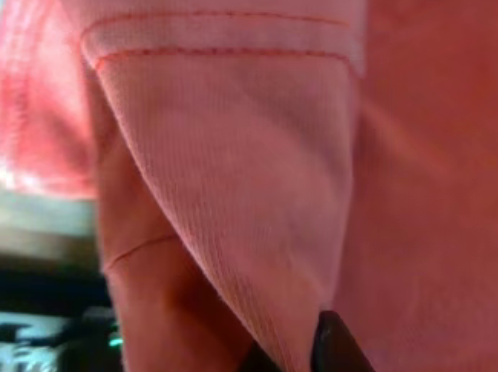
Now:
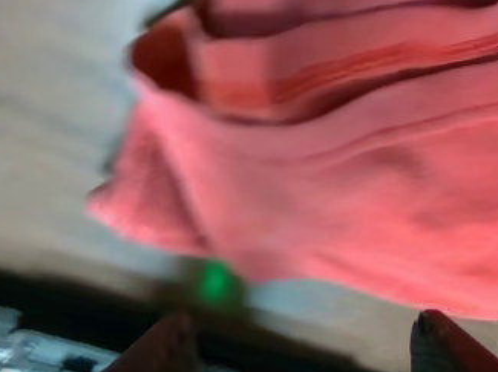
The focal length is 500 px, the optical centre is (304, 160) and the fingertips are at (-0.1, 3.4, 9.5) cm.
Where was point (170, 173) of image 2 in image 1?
[47, 116]
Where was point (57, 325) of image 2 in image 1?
out of view
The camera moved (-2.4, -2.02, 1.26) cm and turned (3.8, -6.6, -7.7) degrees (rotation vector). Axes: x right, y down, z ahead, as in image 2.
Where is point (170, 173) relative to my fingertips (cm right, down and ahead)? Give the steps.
Match in image 1: (47, 116)
Lens distortion: small
Without the rotation = (47, 116) rotated by (-3.8, 6.6, 7.7) degrees = (123, 122)
Disparity in y = 122 - 173 = -51 px
Pixels from centre = 122 - 160 = -38 px
Depth = (focal length * move down - pixels from centre * move ahead) / disparity = (500 * (-2.02) - (-38) * 1.26) / (-51) = (-1010 - (-47.88)) / (-51) = -962.12 / (-51) = 18.9 cm
Right of the camera = (x - centre x) * depth / focal length = (170 - 304) * 18.9 / 500 = -5.1 cm
Down from the camera = (y - centre y) * depth / focal length = (173 - 160) * 18.9 / 500 = 0.5 cm
Offset = (right, down, depth) - fingertips = (-5.1, 0.5, 18.9) - (-0.1, 3.4, 9.5) = (-5.0, -2.9, 9.4) cm
Is that point where the fingertips would close? no
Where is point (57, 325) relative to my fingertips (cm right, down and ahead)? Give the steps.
Match in image 1: out of view, so can't triangulate
Depth ≈ 27.3 cm
Right of the camera = (x - centre x) * depth / focal length = (57 - 304) * 27.3 / 500 = -13.5 cm
Down from the camera = (y - centre y) * depth / focal length = (325 - 160) * 27.3 / 500 = 9.0 cm
Offset = (right, down, depth) - fingertips = (-13.5, 9.0, 27.3) - (-0.1, 3.4, 9.5) = (-13.4, 5.6, 17.8) cm
Is that point where the fingertips would close? no
